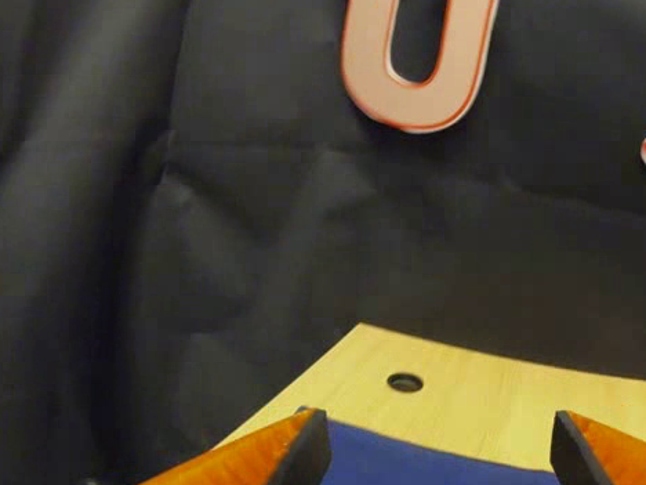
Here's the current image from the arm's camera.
Please report the distance between the lens and the surface at (x=631, y=279). -> about 536 millimetres
Please compute the straight-line distance between the black cloth wall located at (x=527, y=260) and the surface at (x=356, y=138). -> about 349 millimetres
I'm trying to figure out if the surface at (x=619, y=25) or the black cloth wall located at (x=527, y=260) is closer to the camera. Which? -> the surface at (x=619, y=25)
